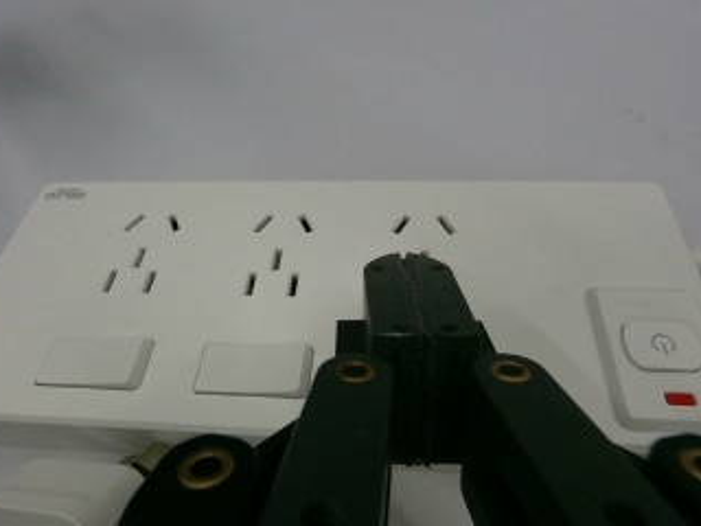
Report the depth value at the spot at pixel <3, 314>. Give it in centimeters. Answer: I'd say 14 cm.
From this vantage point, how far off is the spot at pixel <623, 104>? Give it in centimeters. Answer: Roughly 21 cm from the viewpoint.
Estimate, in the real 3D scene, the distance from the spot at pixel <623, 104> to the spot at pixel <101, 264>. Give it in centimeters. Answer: Best guess: 22 cm.
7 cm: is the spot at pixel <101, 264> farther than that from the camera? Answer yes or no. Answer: yes
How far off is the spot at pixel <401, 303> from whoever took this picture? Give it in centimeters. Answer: About 9 cm from the camera.
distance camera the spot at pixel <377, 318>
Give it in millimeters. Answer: Depth: 82 mm.
